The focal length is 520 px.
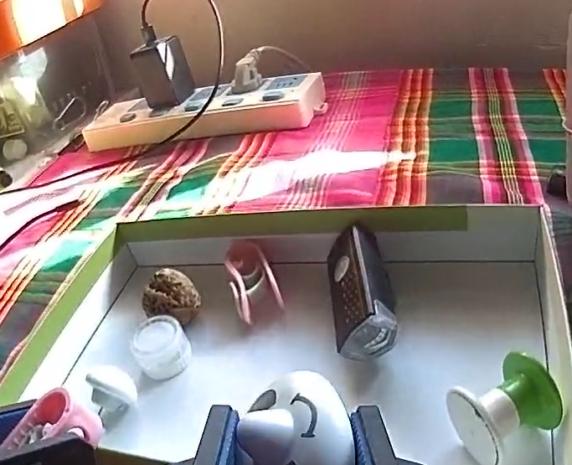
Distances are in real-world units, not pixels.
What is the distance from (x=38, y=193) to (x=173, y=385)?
13.32 inches

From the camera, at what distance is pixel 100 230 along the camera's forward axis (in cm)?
37.7

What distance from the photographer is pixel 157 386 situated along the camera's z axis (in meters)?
0.234

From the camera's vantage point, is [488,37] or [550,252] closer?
[550,252]

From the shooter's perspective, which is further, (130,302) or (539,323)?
(130,302)

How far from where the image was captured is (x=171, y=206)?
375 millimetres

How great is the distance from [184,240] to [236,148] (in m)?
0.156

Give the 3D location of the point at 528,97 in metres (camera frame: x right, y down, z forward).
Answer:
(0.211, -0.124, 0.410)

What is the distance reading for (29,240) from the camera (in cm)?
39.6

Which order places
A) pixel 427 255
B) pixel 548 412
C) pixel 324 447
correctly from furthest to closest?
1. pixel 427 255
2. pixel 548 412
3. pixel 324 447

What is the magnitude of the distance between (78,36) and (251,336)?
558 mm

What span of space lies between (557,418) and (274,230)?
0.170 m

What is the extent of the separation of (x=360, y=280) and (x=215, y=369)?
0.262 feet

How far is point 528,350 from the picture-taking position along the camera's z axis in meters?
0.199

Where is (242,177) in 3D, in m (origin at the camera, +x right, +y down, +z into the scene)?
(-0.032, -0.041, 0.383)

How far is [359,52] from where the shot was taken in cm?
58.1

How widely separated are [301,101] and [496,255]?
24.3cm

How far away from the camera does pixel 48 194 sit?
469mm

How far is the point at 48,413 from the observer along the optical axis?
0.508ft

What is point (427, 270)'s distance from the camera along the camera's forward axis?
25.4 cm

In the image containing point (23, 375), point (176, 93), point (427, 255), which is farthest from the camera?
point (176, 93)

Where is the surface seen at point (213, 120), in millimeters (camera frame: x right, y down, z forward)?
(-65, -103, 462)

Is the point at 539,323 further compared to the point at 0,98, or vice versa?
the point at 0,98
